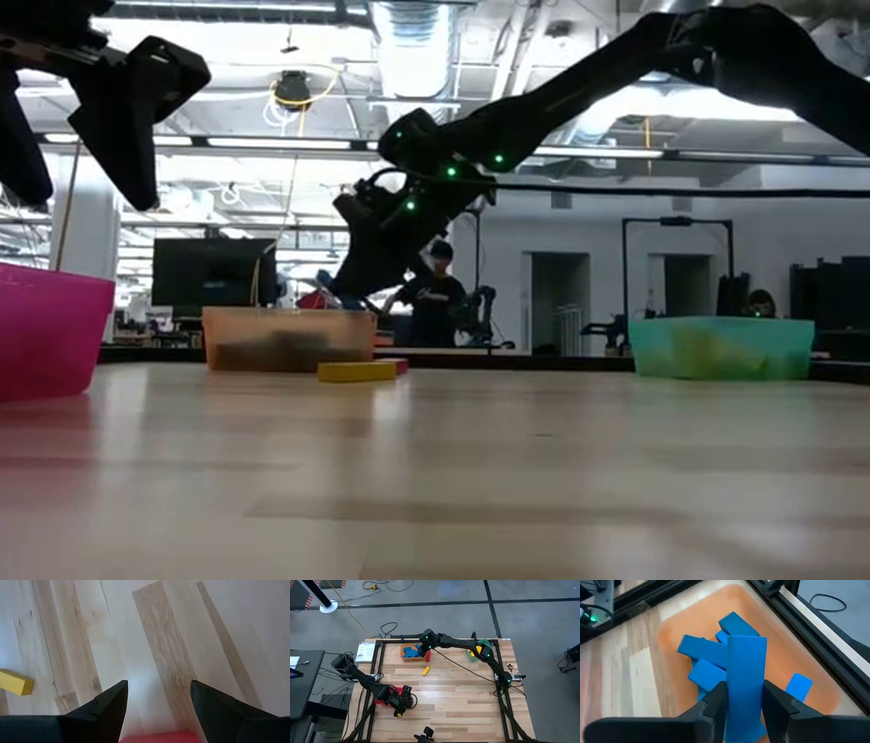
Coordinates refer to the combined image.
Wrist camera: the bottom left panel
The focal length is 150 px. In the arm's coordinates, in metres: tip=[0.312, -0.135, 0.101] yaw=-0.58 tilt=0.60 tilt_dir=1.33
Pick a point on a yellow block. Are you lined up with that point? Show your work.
Yellow block: at (13, 682)
Where the gripper would land if lowered vertically: (169, 690)
Offset right in the image: about -0.244 m
Offset up in the image: about 0.015 m
Image right, in the arm's axes = (cos(yaw), sin(yaw)) = (cos(-0.58), sin(-0.58)) = (0.836, -0.548)
Image up, in the arm's axes = (-sin(yaw), cos(yaw)) = (0.548, 0.836)
Move = offset right * image right + offset up * image up = -0.244 * (0.836, -0.548) + 0.015 * (0.548, 0.836) = (-0.196, 0.146) m
Goal = tip + move = (0.312, -0.135) + (-0.196, 0.146) = (0.116, 0.011) m
Distance to move = sqrt((-0.196)^2 + 0.146^2) = 0.244 m
Lined up (within 0.02 m)? 0.244 >= 0.02, so no
